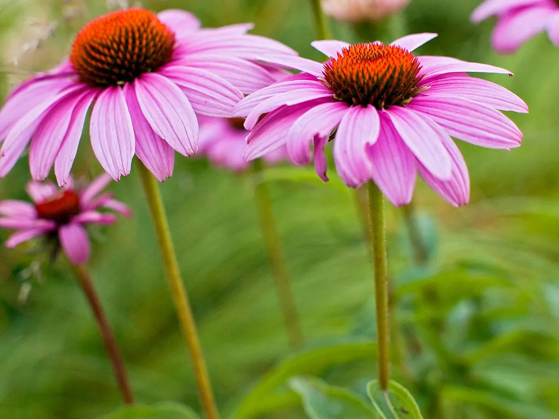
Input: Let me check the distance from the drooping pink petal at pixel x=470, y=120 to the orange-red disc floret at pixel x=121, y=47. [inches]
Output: Estimated: 5.3 inches.
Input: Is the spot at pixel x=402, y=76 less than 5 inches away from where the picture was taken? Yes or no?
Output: no
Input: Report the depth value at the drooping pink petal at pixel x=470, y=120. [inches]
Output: 10.3 inches from the camera.
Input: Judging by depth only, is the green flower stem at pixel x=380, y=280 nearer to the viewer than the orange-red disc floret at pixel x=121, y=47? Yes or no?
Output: yes
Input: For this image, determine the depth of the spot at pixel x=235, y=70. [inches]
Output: I'd estimate 12.2 inches.
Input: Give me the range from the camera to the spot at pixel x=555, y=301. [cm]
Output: 43.7 centimetres from the camera.
